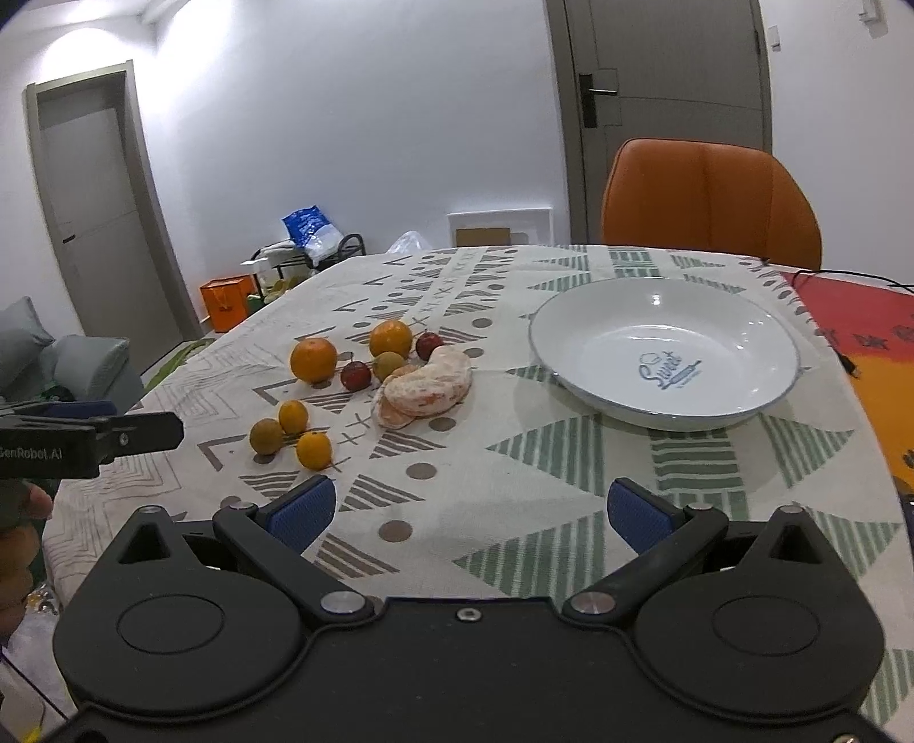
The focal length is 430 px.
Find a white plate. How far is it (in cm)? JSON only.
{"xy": [668, 354], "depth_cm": 31.6}
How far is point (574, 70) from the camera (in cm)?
131.3
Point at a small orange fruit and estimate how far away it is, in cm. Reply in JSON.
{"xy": [312, 362], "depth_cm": 34.7}
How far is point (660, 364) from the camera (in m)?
0.307
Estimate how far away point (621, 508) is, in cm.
11.7
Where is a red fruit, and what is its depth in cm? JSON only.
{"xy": [429, 342], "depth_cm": 36.2}
